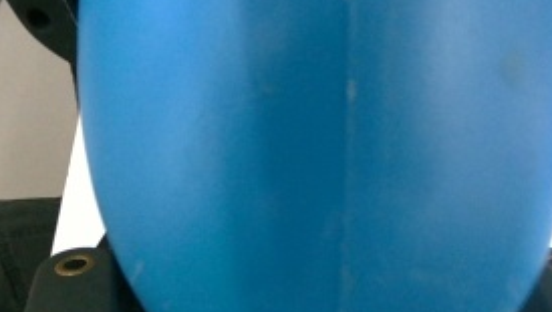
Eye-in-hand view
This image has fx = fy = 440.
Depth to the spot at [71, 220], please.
approx. 28.6 cm
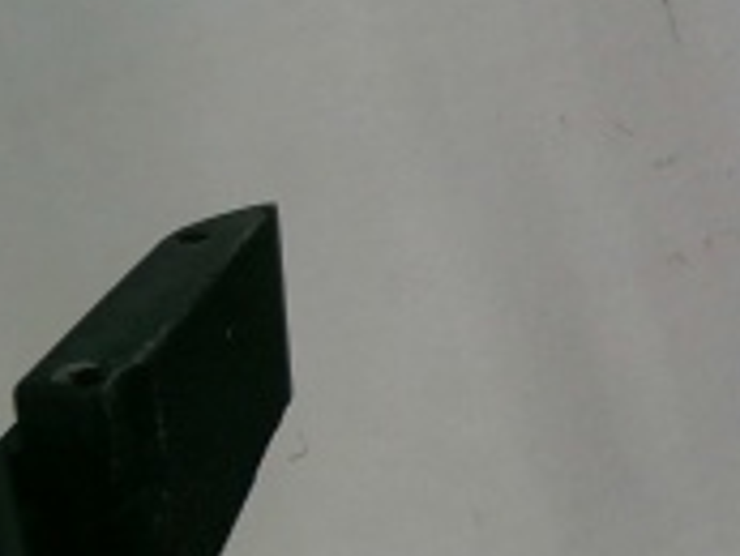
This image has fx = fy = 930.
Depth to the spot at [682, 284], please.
approx. 25.6 cm
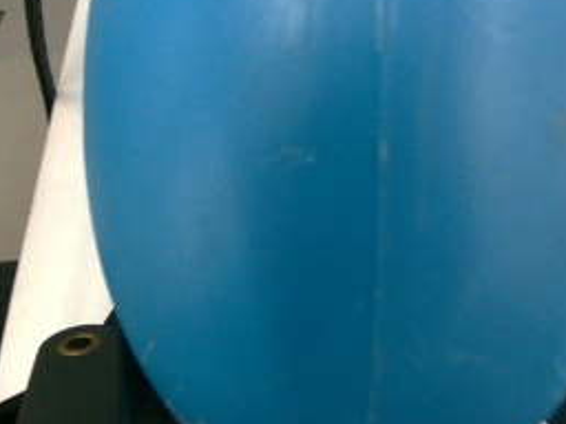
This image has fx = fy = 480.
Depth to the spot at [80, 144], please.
approx. 32.9 cm
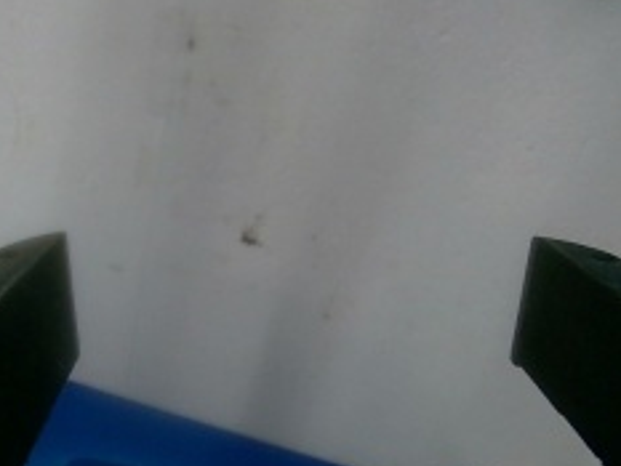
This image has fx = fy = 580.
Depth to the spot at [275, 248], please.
approx. 22.5 cm
